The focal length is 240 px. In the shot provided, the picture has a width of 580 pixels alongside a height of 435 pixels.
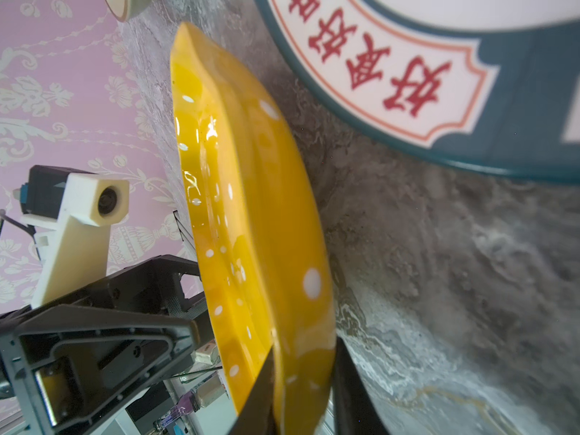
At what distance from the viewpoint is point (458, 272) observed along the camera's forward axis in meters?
0.075

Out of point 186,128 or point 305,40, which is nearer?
point 305,40

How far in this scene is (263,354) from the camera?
158 millimetres

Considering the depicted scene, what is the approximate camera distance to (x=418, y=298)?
9.2 cm

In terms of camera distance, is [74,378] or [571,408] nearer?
[571,408]

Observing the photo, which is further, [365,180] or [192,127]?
[192,127]

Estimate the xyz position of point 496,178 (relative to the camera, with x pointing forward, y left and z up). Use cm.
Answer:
(5.9, -5.3, 0.9)

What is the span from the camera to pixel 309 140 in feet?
0.376

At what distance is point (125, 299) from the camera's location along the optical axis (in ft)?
0.659

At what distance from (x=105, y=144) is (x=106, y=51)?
154 millimetres

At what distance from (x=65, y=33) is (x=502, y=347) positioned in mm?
648

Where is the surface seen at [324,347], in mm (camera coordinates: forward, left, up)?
(71, -10, -35)

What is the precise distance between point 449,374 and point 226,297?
0.534 feet

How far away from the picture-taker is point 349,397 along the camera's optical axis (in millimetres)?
62

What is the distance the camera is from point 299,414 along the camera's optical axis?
67 mm

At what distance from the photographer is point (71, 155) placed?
18.62 inches

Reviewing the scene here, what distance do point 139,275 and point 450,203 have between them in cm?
23.6

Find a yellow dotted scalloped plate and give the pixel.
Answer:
[250,189]
